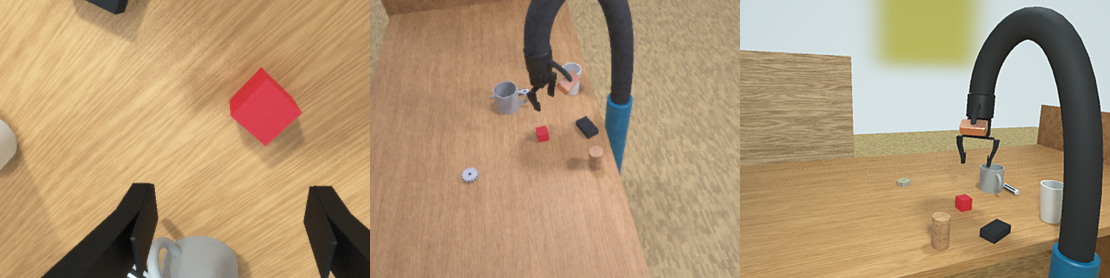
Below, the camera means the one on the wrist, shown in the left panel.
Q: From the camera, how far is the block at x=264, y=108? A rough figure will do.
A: 22 cm or so.
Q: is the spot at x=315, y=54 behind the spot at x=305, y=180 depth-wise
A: no
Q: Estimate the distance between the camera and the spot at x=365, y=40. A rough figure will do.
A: About 23 cm from the camera.
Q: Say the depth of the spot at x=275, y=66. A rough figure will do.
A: 24 cm or so.
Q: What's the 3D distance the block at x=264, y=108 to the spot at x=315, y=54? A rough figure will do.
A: Around 6 cm, point to point.
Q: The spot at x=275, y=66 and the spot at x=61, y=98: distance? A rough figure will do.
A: Just about 18 cm.
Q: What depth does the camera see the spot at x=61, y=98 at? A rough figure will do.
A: Roughly 27 cm from the viewpoint.
